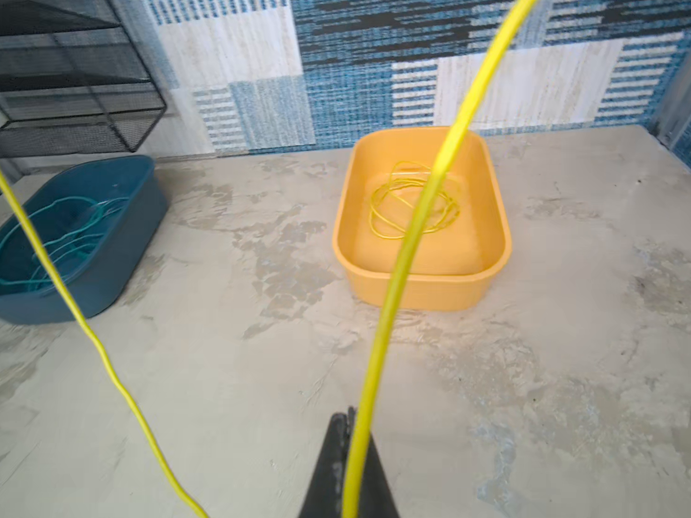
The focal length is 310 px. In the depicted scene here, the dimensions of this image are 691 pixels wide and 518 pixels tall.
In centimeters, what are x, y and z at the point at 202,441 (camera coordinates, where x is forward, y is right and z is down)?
(26.7, -12.0, 14.4)

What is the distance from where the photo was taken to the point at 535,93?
19.40 inches

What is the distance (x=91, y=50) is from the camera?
0.50 m

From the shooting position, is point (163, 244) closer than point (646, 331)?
No

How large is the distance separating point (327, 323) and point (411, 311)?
8.6 cm

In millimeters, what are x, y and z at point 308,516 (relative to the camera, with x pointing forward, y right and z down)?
(61, -7, 47)

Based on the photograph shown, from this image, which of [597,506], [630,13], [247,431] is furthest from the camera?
[630,13]

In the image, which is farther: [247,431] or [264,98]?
[264,98]

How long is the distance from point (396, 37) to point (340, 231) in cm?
32.4

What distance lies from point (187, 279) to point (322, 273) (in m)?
0.17

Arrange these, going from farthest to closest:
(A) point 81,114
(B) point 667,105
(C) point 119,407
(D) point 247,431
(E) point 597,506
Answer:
1. (A) point 81,114
2. (B) point 667,105
3. (C) point 119,407
4. (D) point 247,431
5. (E) point 597,506

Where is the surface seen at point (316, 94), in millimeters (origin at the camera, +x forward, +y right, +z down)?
(524, -47, -258)

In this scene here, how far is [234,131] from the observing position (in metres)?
0.58

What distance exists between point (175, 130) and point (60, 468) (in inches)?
19.98

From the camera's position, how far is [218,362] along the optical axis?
312 millimetres

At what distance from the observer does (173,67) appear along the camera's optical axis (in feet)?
1.69

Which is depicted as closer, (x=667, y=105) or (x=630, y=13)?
(x=630, y=13)

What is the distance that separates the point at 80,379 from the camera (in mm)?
320

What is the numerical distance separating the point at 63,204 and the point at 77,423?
0.33 meters

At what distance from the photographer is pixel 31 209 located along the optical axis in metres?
0.43

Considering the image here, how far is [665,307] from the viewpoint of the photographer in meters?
0.29

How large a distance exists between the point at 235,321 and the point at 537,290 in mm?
315

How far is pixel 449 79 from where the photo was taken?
491 mm
